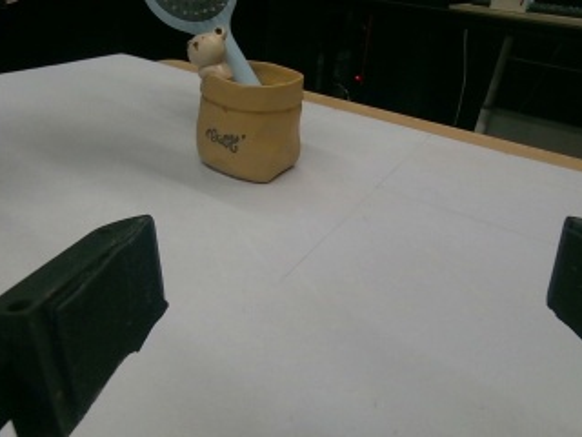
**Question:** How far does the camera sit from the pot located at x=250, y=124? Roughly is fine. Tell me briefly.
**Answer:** About 289 millimetres.

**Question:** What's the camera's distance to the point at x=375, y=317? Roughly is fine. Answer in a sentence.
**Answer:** The depth is 200 millimetres.

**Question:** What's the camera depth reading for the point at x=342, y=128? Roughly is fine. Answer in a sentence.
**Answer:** Its depth is about 427 millimetres.

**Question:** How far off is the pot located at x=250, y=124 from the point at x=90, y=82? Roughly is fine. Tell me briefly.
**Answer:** Roughly 339 millimetres.

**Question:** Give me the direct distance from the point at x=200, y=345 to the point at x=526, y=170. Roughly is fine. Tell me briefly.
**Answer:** Straight line: 327 millimetres.

